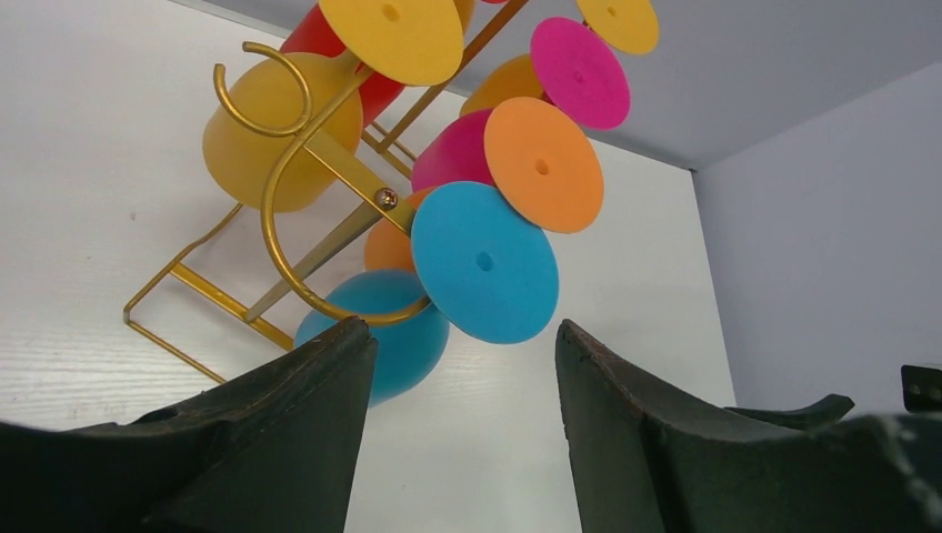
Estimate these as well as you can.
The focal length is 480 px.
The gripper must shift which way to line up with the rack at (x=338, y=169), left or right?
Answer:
Left.
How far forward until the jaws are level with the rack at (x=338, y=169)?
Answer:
Approx. 6.7 centimeters.
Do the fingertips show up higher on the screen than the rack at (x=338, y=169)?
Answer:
No.
